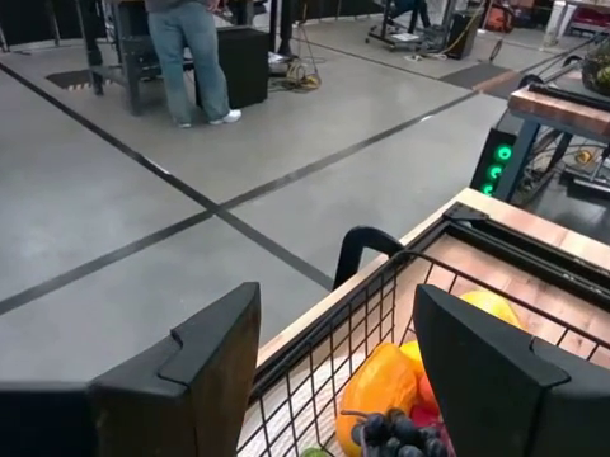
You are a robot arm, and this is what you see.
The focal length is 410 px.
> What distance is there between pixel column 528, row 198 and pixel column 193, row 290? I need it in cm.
The distance is about 181.4 cm.
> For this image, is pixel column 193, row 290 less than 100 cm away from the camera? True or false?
false
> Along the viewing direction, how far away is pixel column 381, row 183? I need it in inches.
Looks like 101.6 in.
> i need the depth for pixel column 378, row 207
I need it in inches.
It's roughly 92.3 in from the lens.
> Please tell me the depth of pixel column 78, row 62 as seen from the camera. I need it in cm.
About 411.0 cm.
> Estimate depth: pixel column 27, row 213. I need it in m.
Somewhere near 2.051 m.
